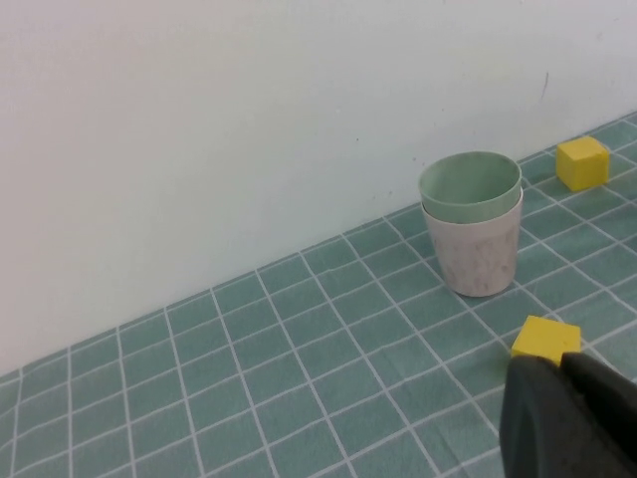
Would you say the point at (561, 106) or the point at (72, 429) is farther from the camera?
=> point at (561, 106)
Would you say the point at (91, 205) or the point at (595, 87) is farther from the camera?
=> point at (595, 87)
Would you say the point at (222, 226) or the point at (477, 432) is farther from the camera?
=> point at (222, 226)
